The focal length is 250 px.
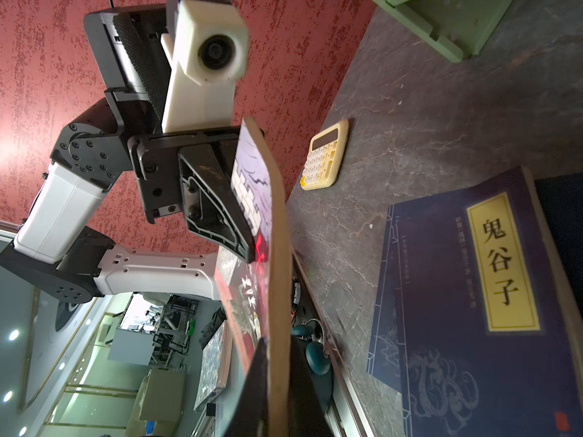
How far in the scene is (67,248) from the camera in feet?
1.035

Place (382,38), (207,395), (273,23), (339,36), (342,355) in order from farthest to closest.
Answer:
(207,395), (339,36), (273,23), (382,38), (342,355)

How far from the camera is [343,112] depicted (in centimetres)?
53.8

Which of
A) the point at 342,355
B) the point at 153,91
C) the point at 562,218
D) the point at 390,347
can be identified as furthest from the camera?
the point at 342,355

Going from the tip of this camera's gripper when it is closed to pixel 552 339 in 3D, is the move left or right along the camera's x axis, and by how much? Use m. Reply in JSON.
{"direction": "right", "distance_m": 0.149}

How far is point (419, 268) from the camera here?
0.251 meters

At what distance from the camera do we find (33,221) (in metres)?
0.281

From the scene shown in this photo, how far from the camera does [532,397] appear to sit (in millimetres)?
147

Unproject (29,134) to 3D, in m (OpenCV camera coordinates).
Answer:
(-0.605, -0.180, 0.514)

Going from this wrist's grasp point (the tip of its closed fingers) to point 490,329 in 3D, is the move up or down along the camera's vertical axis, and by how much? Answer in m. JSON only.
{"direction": "down", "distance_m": 0.022}

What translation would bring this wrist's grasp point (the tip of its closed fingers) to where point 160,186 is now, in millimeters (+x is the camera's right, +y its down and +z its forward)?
(-88, -71, 74)

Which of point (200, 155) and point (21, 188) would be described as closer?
point (200, 155)

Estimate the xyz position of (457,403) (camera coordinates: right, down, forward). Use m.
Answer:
(0.118, 0.123, 0.187)

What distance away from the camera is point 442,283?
0.225m

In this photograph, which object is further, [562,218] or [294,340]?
[562,218]

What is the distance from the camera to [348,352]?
327mm

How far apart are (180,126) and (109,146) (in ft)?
0.357

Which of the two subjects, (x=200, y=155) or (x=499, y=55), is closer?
(x=200, y=155)

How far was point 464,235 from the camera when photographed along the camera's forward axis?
0.218 metres

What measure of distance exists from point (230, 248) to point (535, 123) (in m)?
0.269

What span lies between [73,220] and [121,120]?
0.509 ft

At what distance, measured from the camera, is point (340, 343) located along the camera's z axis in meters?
0.342

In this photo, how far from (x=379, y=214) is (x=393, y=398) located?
199 millimetres

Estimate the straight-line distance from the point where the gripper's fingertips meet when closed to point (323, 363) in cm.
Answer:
26.3

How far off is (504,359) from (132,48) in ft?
1.097

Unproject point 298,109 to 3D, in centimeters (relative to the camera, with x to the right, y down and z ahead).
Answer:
(1.6, -26.6, 64.0)

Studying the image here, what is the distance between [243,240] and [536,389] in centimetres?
17.8
